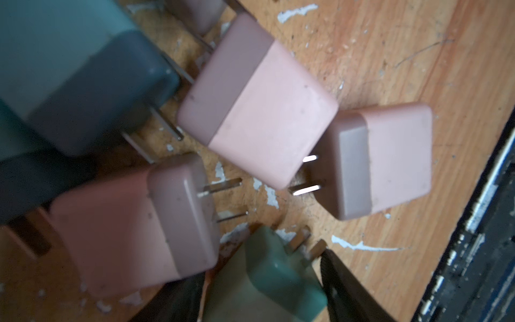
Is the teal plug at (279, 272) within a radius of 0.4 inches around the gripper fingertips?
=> no
